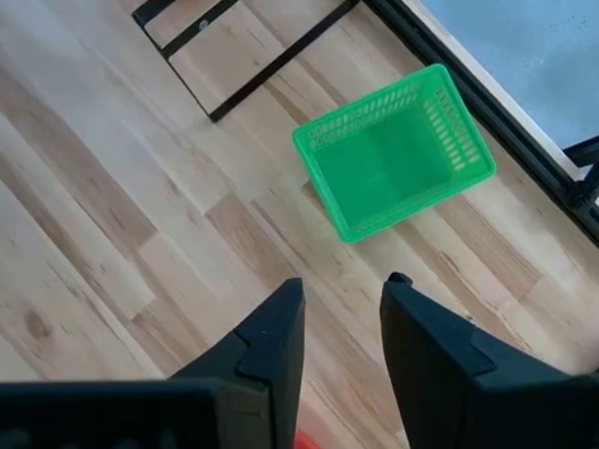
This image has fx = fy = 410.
What's the distance to pixel (416, 260) from the camera position? Round it. Write numbers in words. -> Forty-two centimetres.
Which would the camera see as farther away: pixel (453, 263) or pixel (443, 403)? -> Pixel (453, 263).
What's the camera depth reading for pixel (175, 230)? Round it. Write numbers in words. -> Forty-two centimetres.
distance from camera to pixel (457, 431)? Round it. Write numbers in words. -> Six centimetres.
Say the depth of pixel (268, 126). Round it. Write numbers in words. -> Forty-three centimetres.
What is the distance between the camera and pixel (446, 287)? Round it. Write numbers in words. -> Forty-two centimetres.
What's the length of the vector from pixel (268, 126) to pixel (457, 431)? Round it. Write numbers in words. -> Thirty-nine centimetres.
